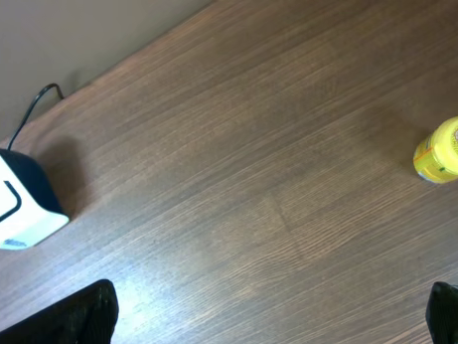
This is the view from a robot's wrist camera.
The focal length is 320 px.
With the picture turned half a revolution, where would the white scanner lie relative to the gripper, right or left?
right
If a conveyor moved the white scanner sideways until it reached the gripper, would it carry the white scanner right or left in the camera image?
right
